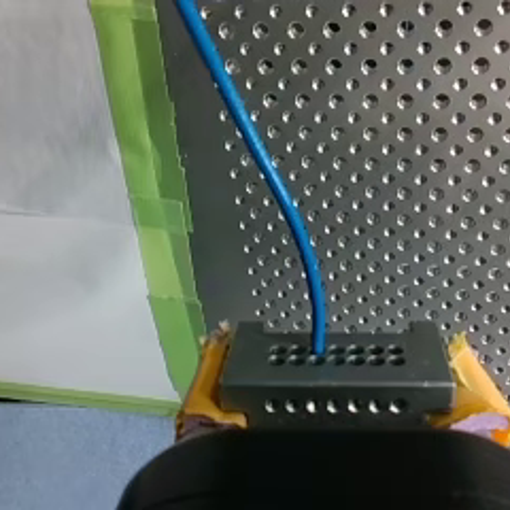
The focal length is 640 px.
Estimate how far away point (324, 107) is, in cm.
37.7
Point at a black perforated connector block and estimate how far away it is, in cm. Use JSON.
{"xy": [379, 383], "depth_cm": 11.0}
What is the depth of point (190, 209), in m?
0.442
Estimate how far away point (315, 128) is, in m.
0.386
